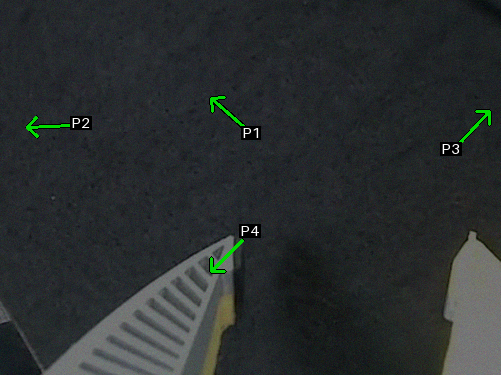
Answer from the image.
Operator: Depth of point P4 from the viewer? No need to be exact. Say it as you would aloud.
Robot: Twelve centimetres.
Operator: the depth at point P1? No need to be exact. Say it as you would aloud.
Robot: Fourteen centimetres.
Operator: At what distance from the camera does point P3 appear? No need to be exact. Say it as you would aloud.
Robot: Twelve centimetres.
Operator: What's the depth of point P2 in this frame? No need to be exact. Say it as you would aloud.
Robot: Sixteen centimetres.
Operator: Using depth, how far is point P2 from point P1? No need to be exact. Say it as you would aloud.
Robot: Six centimetres.
